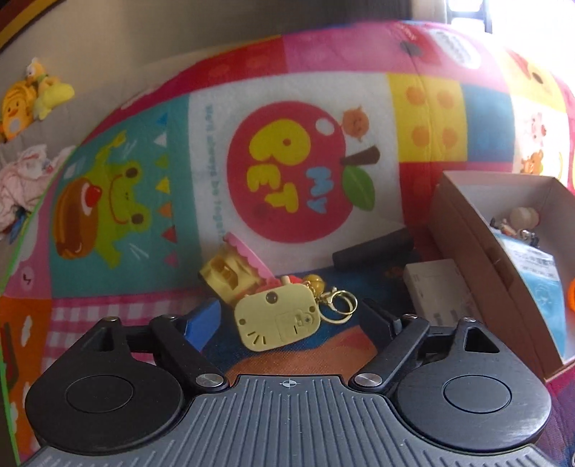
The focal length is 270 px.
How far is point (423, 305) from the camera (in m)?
0.17
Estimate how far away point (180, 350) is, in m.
0.07
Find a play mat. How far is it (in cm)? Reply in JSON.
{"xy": [107, 309], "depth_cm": 21.1}
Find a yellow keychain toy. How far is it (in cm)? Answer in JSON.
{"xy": [276, 320], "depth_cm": 16.9}
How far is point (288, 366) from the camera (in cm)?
16.8
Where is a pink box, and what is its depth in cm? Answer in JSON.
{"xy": [463, 230], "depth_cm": 18.2}
